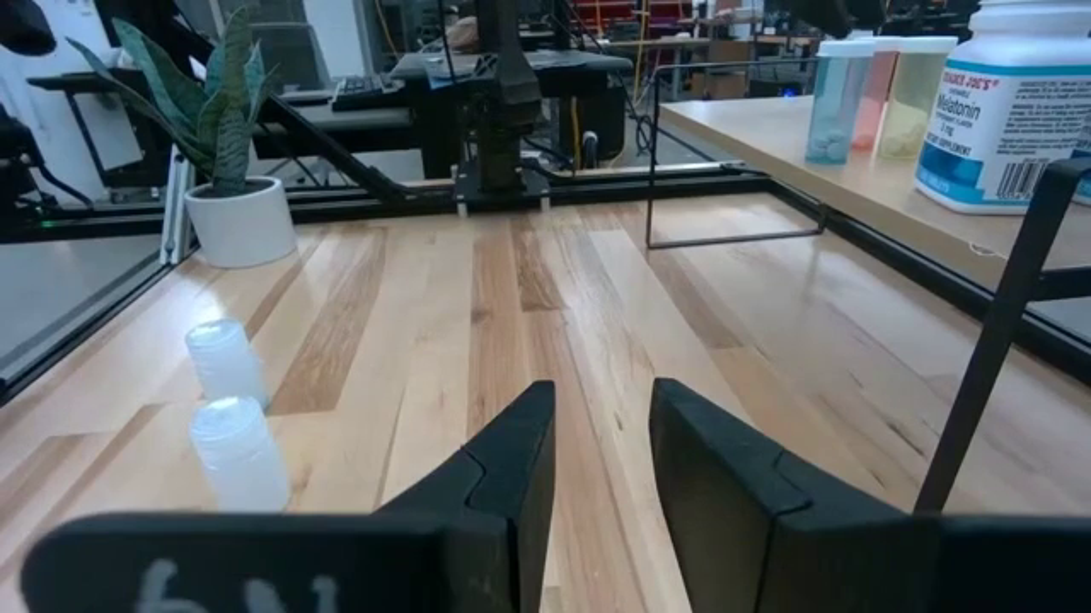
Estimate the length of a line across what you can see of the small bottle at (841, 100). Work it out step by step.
True size ≈ 2.2 cm
Edge pixels: (815, 98), (859, 103)
Size in pixels = √((859 - 815)² + (103 - 98)²) = 44 px
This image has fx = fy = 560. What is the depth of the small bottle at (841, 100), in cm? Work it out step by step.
Depth = focal length × true size / size in pixels = 560 × 2.2 / 44 = 28.0 cm
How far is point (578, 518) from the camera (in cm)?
28.2
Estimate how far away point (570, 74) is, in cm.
102.9
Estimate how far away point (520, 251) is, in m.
0.60
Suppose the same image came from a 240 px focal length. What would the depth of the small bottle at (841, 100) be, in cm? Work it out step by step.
Depth = focal length × true size / size in pixels = 240 × 2.2 / 44 = 12.0 cm
